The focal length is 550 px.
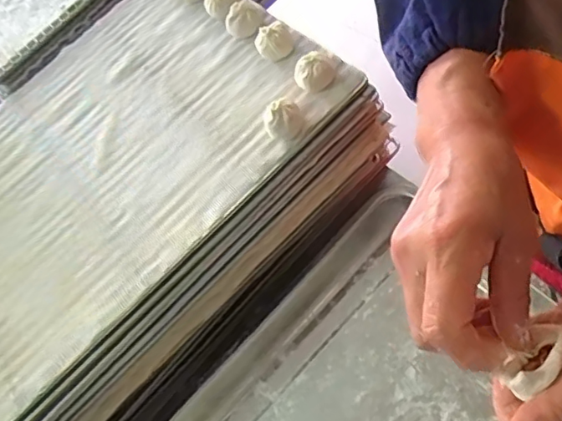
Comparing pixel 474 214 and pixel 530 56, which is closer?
pixel 474 214

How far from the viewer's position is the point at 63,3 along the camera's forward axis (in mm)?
791

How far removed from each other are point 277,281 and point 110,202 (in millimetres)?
205

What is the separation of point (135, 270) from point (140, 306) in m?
0.037

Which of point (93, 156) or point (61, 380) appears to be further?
point (93, 156)

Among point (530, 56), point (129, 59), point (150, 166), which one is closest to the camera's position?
point (530, 56)

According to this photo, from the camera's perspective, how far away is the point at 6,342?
57.4cm

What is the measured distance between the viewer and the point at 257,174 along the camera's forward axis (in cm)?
54.5

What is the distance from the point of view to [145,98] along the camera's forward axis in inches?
26.29

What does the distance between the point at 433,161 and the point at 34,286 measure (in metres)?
0.450

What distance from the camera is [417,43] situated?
1.052ft

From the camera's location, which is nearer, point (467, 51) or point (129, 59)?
point (467, 51)

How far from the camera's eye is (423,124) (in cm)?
32.1

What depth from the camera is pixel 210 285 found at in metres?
0.563

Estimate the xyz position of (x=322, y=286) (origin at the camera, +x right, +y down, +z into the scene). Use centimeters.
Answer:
(4.7, 8.3, 60.2)

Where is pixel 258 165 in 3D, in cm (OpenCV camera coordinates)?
(-2.0, -4.4, 54.8)

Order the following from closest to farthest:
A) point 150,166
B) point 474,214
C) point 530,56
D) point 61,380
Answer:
point 474,214
point 530,56
point 61,380
point 150,166

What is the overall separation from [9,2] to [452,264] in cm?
82.6

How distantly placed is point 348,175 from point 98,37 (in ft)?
1.295

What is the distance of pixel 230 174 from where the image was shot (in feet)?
1.842

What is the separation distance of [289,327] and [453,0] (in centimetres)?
40.1

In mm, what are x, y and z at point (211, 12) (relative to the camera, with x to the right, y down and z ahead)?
(-82, -238, 670)

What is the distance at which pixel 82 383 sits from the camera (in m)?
0.545
